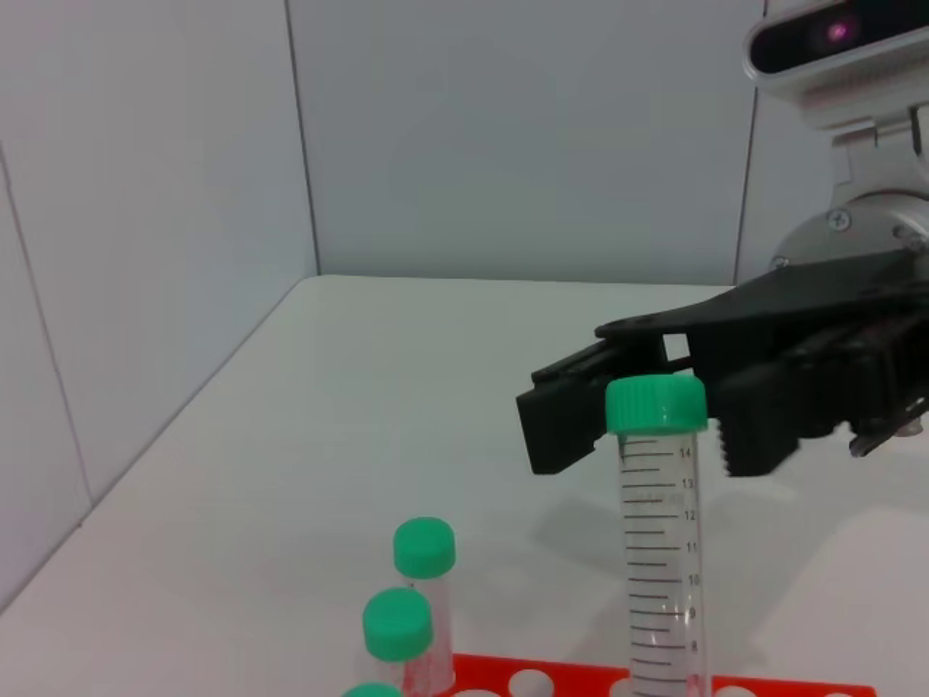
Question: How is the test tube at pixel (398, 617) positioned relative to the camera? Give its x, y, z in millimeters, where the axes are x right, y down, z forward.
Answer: (-16, 78, 260)

